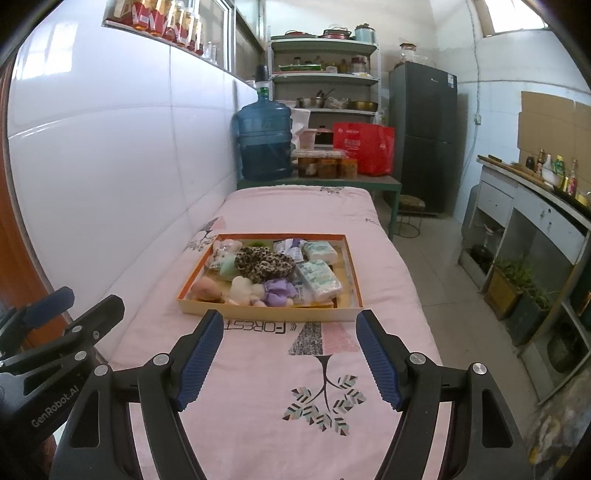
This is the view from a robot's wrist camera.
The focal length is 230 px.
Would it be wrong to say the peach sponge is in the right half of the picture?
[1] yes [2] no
[1]
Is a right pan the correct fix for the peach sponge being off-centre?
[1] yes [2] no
[2]
